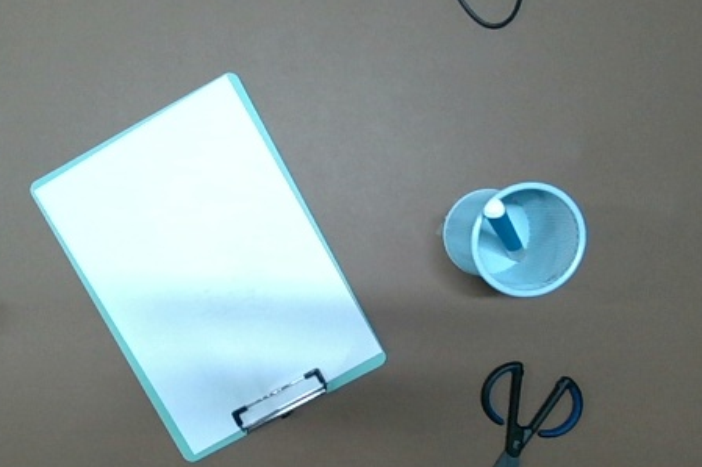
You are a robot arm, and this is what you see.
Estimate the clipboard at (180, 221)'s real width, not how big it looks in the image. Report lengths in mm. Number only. 222
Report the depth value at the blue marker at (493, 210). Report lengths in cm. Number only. 45.1
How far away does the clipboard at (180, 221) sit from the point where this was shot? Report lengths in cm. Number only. 57.2
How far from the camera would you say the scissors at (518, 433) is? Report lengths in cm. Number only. 58.5
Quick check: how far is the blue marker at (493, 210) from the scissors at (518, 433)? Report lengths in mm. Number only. 251
